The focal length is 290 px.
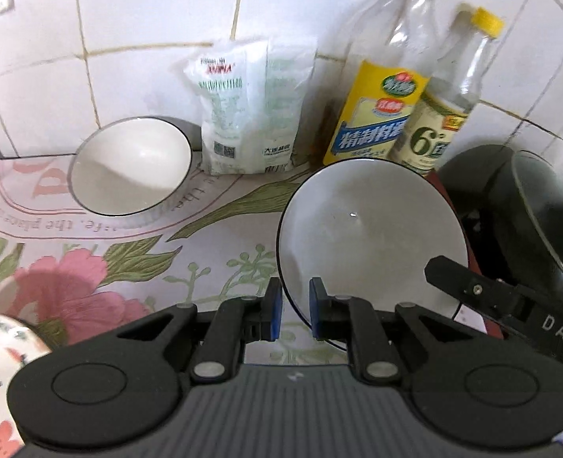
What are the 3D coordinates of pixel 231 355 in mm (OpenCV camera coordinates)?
(-12, 31, 68)

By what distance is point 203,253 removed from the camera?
0.264 metres

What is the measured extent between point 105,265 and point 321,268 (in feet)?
0.639

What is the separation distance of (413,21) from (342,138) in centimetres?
13.4

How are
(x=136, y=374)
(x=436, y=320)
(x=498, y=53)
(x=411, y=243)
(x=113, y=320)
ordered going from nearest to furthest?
(x=136, y=374) → (x=436, y=320) → (x=411, y=243) → (x=113, y=320) → (x=498, y=53)

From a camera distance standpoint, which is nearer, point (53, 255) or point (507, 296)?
point (507, 296)

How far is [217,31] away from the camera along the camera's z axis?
8.53 inches

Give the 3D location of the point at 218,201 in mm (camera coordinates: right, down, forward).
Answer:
(-64, -28, 295)

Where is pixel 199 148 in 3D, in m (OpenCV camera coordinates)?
(-0.097, -0.094, 0.330)

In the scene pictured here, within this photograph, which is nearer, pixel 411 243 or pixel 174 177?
pixel 411 243

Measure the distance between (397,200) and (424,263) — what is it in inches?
1.85

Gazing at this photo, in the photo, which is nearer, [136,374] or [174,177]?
[136,374]

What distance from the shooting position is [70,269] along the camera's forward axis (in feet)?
0.738

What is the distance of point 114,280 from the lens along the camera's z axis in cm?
23.2

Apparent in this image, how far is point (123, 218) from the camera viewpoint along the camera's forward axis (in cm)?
20.7

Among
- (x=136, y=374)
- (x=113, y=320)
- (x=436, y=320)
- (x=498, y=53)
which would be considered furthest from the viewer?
(x=498, y=53)

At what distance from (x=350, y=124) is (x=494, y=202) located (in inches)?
9.18

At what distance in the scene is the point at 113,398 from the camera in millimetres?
47

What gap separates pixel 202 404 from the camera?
50 mm

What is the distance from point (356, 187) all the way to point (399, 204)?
1.28 inches

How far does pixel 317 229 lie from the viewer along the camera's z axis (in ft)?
0.635

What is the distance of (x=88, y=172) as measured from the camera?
0.771 feet

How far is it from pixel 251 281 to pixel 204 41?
0.733 ft
